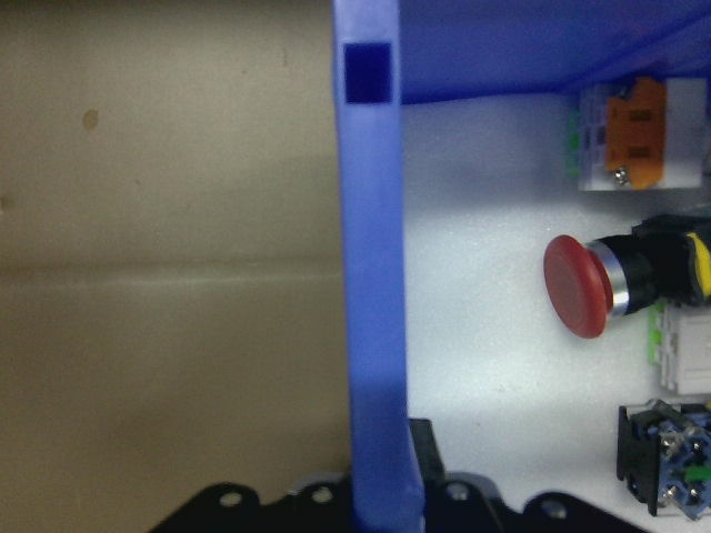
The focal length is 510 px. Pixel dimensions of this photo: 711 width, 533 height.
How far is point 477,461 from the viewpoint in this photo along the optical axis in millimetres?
233

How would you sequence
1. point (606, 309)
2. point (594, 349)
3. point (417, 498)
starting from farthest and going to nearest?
point (594, 349), point (606, 309), point (417, 498)

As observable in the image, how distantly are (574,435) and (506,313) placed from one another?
0.07 m

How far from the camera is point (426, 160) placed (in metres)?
0.21

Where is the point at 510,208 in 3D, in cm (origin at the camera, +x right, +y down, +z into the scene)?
(6.4, -2.4, 21.7)

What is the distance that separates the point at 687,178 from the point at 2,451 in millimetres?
311

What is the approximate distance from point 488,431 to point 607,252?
9.6cm

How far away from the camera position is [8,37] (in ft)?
0.71

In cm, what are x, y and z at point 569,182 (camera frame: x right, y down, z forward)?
(8.8, -3.5, 21.6)

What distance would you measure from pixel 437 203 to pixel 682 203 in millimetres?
103

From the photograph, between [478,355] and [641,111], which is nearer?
[641,111]

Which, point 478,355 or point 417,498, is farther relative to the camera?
point 478,355

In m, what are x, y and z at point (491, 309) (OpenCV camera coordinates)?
(0.057, 0.019, 0.224)

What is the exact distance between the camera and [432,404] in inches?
8.99

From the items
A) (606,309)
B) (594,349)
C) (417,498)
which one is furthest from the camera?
(594,349)

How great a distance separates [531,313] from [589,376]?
1.55 inches

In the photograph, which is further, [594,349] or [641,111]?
[594,349]

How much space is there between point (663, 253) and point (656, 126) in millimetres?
47

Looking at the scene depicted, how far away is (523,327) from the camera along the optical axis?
0.738 ft

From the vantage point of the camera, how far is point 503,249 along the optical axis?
220 mm

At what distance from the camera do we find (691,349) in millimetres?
197

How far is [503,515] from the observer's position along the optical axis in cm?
10.8

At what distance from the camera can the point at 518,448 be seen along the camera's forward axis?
233 mm
